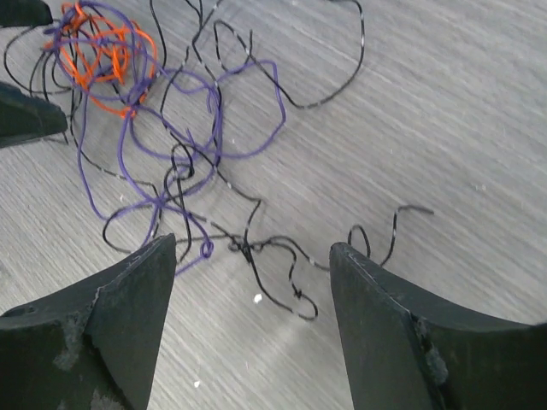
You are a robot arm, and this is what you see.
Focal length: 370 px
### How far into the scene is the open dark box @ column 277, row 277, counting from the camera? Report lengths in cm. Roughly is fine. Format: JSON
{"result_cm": null}

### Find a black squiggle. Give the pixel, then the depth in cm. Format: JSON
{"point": [247, 249], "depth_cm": 22}

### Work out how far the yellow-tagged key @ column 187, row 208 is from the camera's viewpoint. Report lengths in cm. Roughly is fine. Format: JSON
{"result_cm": null}

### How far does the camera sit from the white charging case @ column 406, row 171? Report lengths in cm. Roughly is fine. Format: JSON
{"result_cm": null}

